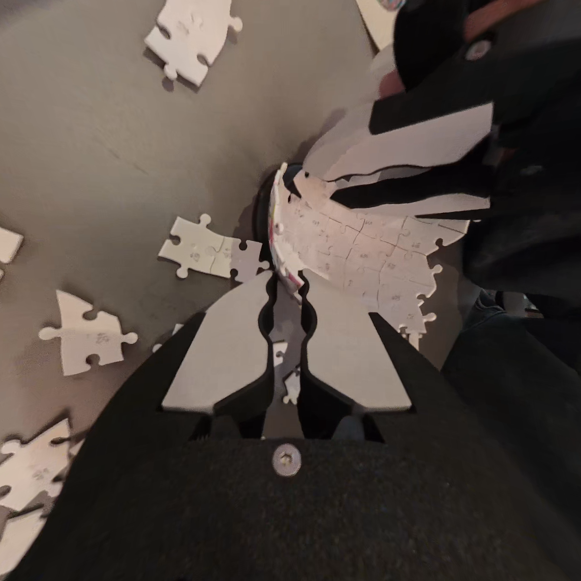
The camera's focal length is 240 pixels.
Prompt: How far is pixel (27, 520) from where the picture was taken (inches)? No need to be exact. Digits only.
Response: 5

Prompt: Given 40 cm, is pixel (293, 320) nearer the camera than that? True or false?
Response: true

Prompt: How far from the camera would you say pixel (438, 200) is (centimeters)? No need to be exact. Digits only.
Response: 13

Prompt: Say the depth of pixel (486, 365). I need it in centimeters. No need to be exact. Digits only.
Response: 36

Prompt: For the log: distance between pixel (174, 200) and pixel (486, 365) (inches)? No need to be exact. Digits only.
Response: 18

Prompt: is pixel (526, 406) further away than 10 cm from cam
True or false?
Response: true

